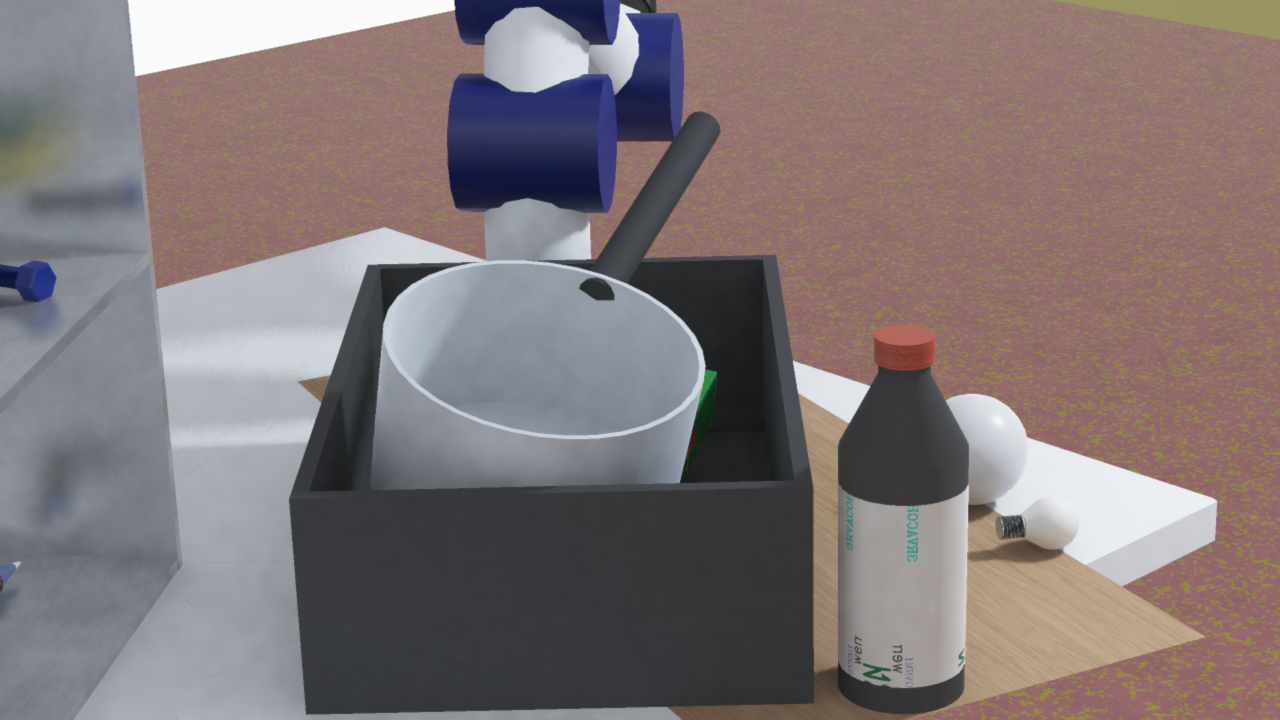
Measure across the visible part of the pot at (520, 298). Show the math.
True span ~ 14.4 cm
Opposite edges: (404, 291), (669, 309)
Apparent span = sqrt((669 - 404)**2 + (309 - 291)**2) = 266 px
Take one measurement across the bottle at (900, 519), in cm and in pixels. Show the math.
True span ~ 6.4 cm
Opposite edges: (838, 519), (967, 519)
Apparent span = 967 - 838 = 129 px
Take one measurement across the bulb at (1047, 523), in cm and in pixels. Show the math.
True span ~ 4.7 cm
Opposite edges: (996, 523), (1078, 523)
Apparent span = 1078 - 996 = 82 px
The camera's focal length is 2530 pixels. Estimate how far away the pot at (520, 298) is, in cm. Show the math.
Distance from the camera = focal length * true span / apparent span = 2530 * 14.4 / 266 = 137.0 cm
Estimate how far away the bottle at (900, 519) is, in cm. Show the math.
Distance from the camera = focal length * true span / apparent span = 2530 * 6.4 / 129 = 125.5 cm
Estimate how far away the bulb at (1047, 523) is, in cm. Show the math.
Distance from the camera = focal length * true span / apparent span = 2530 * 4.7 / 82 = 145.0 cm
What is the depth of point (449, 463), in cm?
127.8
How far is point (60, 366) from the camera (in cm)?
143.5
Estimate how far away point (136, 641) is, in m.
1.38
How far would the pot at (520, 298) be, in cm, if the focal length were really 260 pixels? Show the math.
Distance from the camera = focal length * true span / apparent span = 260 * 14.4 / 266 = 14.1 cm
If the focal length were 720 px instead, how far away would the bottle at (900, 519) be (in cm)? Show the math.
Distance from the camera = focal length * true span / apparent span = 720 * 6.4 / 129 = 35.7 cm
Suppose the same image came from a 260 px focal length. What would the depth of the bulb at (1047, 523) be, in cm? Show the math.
Distance from the camera = focal length * true span / apparent span = 260 * 4.7 / 82 = 14.9 cm
